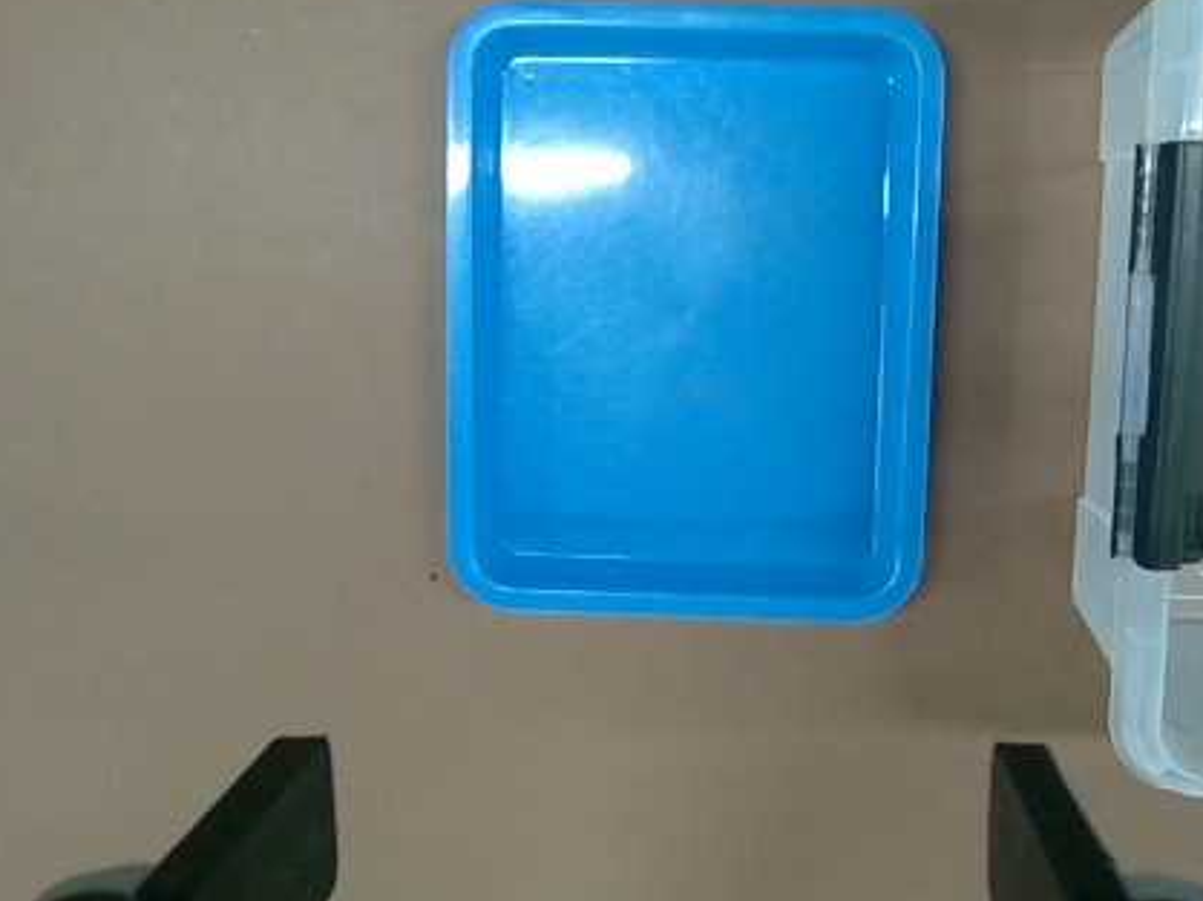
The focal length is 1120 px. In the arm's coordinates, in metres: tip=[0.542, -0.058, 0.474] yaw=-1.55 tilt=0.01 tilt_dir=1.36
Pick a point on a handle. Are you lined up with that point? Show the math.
Handle: at (1175, 355)
Going straight down, the gripper lands at: (727, 424)
Error right in the image ≈ 0.190 m
Error up in the image ≈ 0.045 m
Image right, in the arm's axes = (cos(yaw), sin(yaw)) = (cos(-1.55), sin(-1.55)) = (0.021, -1.000)
Image up, in the arm's axes = (-sin(yaw), cos(yaw)) = (1.000, 0.021)
Move = error right × image right + error up × image up = 0.190 × (0.021, -1.000) + 0.045 × (1.000, 0.021) = (0.049, -0.189) m
New position = tip + move = (0.542, -0.058) + (0.049, -0.189) = (0.591, -0.247) m
Distance to move = √(0.049² + (-0.189)²) = 0.195 m
Lined up (within 0.02 m)? 0.195 ≥ 0.02, so no
